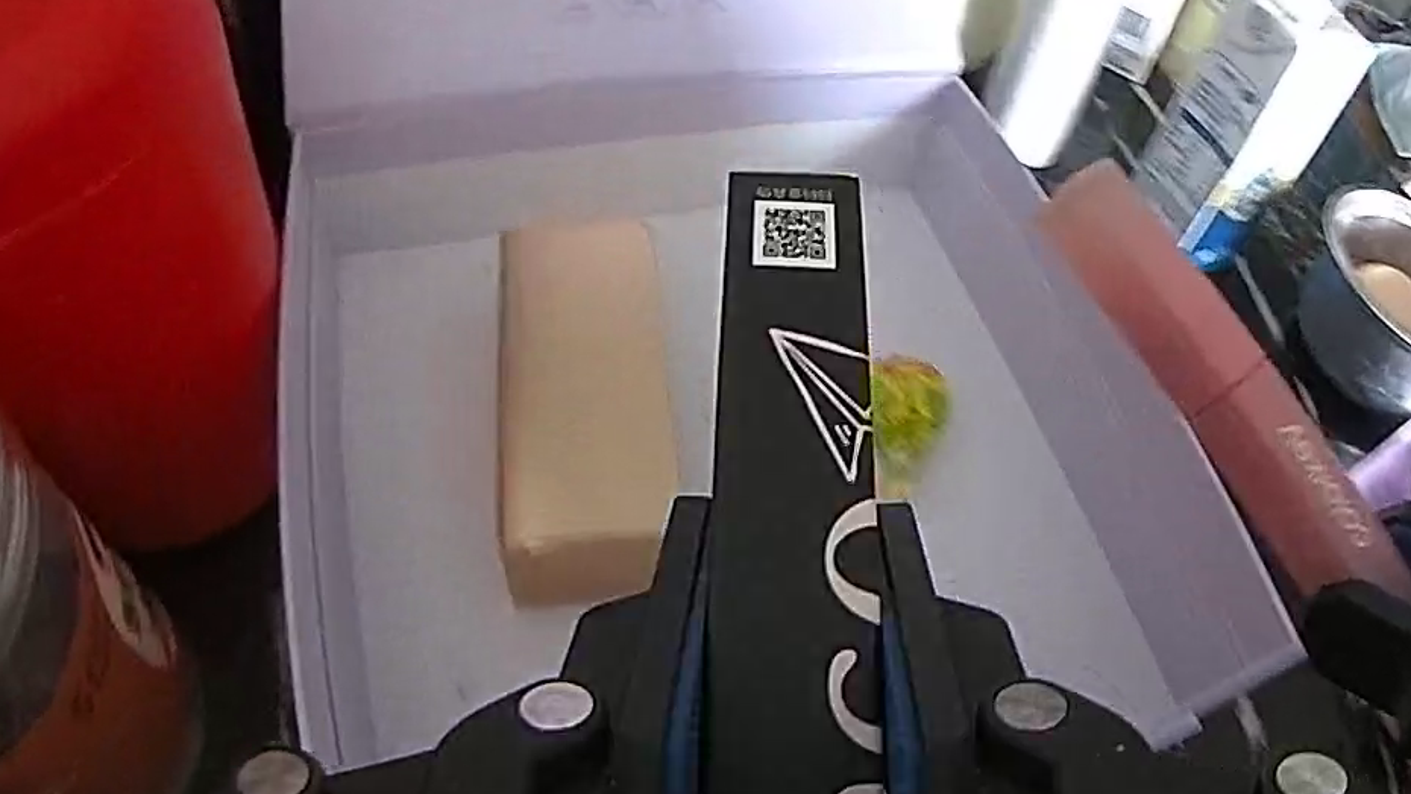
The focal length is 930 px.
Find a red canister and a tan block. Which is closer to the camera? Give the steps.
Red canister: pixel (43, 231), depth: about 13.1 cm
Tan block: pixel (581, 398), depth: about 22.7 cm
Depths: 13.1 < 22.7
Closer to the camera: red canister
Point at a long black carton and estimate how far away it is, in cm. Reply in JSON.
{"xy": [794, 474], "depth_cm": 10.5}
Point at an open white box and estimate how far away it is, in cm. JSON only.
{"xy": [331, 474], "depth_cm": 22.5}
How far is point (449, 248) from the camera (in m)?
0.299
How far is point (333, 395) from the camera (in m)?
0.246
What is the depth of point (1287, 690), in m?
0.243
